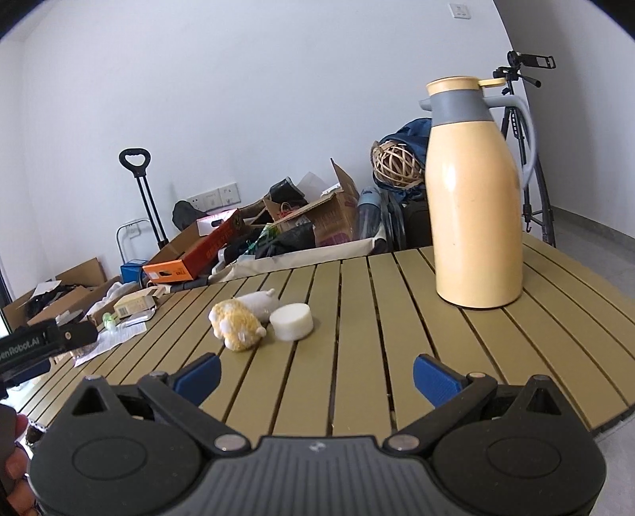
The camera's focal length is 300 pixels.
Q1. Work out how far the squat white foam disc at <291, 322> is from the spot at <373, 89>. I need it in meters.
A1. 1.081 m

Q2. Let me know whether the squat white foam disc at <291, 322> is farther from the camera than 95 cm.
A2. no

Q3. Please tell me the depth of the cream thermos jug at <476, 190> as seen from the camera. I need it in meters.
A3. 0.313 m

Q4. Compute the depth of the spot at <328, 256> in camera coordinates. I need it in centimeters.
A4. 74.2 cm

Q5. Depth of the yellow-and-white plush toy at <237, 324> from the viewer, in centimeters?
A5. 40.3 cm

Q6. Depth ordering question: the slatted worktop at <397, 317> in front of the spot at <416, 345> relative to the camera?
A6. no

